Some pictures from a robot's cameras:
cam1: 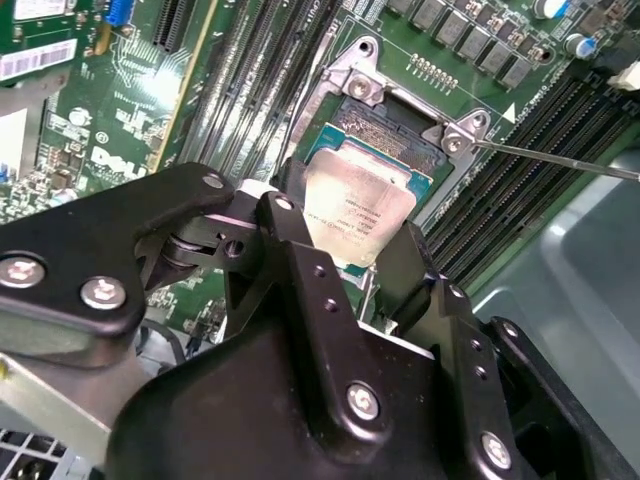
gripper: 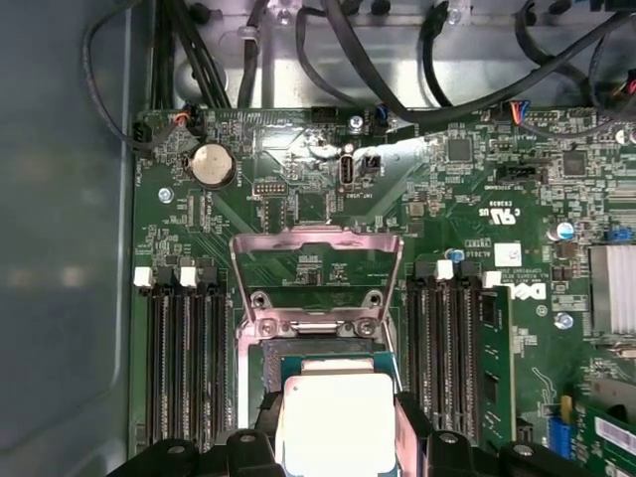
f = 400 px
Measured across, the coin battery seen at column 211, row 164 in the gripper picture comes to 0.02 m.
